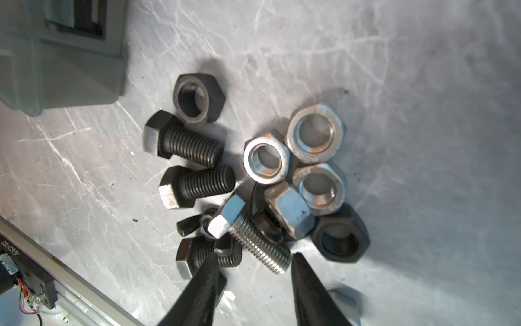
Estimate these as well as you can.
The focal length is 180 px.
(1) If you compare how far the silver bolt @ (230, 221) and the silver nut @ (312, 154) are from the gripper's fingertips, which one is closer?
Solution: the silver bolt
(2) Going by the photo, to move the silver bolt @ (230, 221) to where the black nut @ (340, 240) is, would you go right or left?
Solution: right
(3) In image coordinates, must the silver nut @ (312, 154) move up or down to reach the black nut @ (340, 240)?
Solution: down
